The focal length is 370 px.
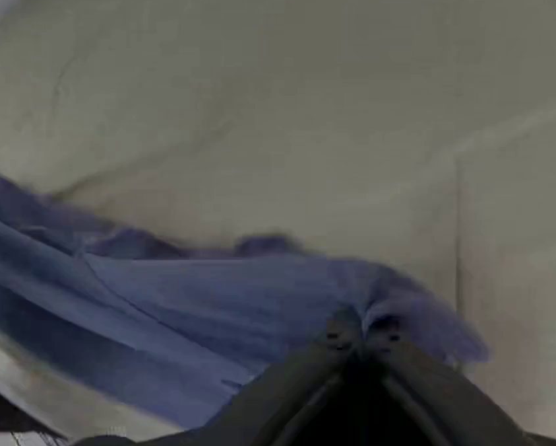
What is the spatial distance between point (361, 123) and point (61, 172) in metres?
0.347

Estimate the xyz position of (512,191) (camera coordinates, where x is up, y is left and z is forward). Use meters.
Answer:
(0.021, -0.196, 0.272)

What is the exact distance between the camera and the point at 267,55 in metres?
0.455

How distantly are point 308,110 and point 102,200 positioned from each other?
0.232 metres

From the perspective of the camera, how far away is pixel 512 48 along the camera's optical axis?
372 millimetres

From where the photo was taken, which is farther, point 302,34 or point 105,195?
point 302,34

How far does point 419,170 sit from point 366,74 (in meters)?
0.155

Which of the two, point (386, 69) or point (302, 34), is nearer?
point (386, 69)

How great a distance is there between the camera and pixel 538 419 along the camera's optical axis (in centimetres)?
18.0

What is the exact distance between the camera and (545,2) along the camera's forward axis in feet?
1.397

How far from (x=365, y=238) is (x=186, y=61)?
364mm

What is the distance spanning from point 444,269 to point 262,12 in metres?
0.497

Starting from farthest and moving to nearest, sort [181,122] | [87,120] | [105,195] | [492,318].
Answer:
[87,120] → [181,122] → [105,195] → [492,318]

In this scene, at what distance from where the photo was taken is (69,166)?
405 millimetres

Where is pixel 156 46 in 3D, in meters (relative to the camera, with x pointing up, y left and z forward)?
(0.263, 0.203, 0.533)

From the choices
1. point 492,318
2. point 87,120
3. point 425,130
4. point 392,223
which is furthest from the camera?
point 87,120

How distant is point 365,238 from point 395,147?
0.326 feet

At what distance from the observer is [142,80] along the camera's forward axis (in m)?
0.479

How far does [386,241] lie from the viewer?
27.9 cm

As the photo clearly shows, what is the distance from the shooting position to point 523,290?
228 millimetres

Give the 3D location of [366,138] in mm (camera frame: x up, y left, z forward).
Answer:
(79, -82, 339)

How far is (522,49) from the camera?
1.204ft

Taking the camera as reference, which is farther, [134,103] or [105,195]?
[134,103]
